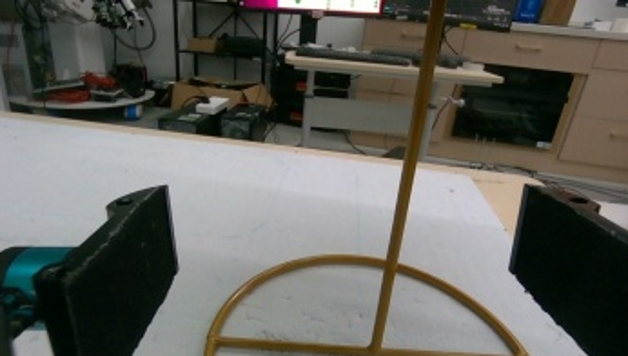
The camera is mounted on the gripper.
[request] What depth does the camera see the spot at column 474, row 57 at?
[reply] 2.40 m.
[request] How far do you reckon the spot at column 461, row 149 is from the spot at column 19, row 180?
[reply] 2.56 m.
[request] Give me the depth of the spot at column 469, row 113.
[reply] 2.50 m.
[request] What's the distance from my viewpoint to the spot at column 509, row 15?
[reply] 1.66 m.
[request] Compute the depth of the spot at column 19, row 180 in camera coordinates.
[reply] 0.33 m.
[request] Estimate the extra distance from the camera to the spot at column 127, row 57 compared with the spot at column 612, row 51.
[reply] 1.00 m.
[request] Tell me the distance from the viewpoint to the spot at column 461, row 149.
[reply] 2.58 m.
